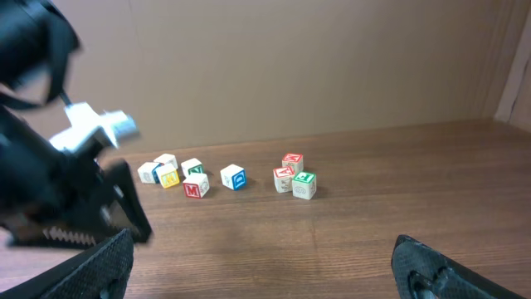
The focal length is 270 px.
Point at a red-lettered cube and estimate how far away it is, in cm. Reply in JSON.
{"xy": [292, 160], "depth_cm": 47.5}
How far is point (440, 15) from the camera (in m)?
0.538
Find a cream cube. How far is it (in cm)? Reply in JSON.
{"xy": [233, 173], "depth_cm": 45.7}
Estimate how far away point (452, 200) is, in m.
0.383
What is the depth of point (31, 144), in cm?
19.0
